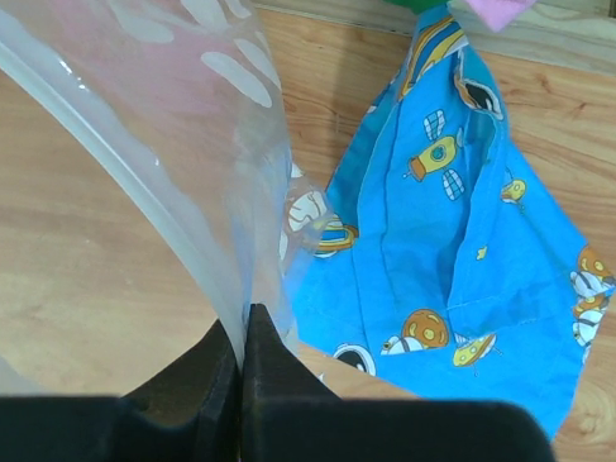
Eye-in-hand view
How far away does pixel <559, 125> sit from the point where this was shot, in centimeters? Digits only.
42.7

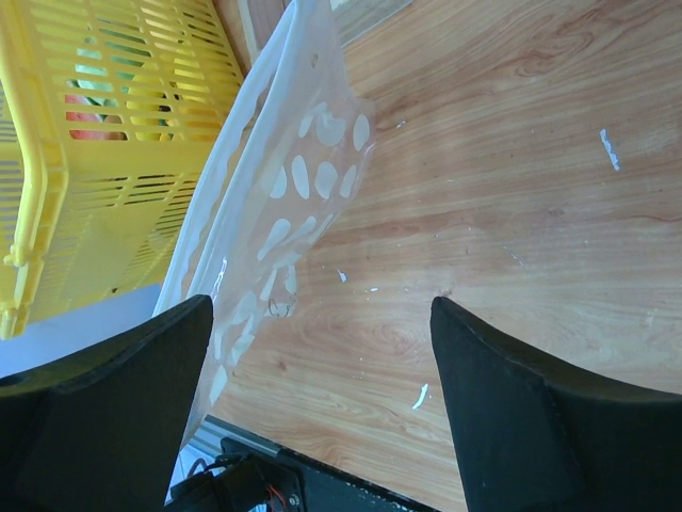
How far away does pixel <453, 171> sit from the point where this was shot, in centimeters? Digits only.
32.2

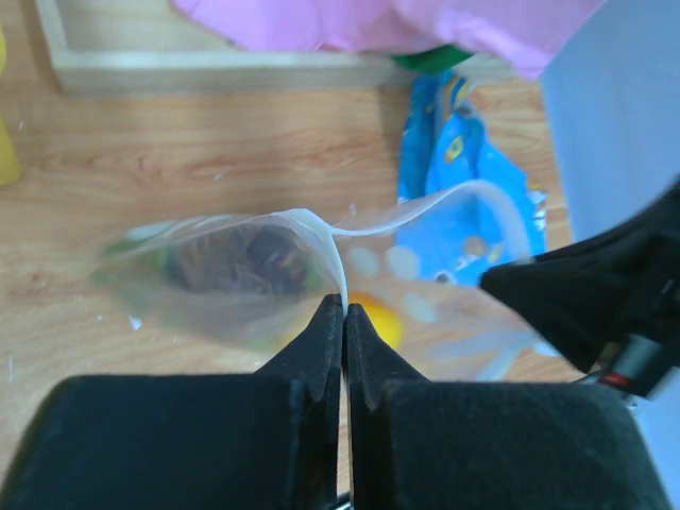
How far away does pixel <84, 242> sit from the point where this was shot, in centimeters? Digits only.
35.9

